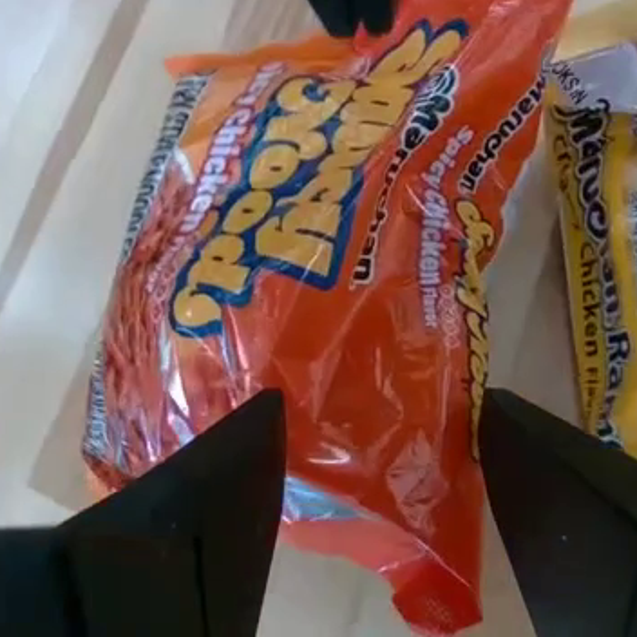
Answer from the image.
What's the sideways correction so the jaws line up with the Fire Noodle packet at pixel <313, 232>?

left: 1.4 centimeters

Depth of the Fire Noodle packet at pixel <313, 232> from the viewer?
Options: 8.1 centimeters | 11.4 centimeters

11.4 centimeters

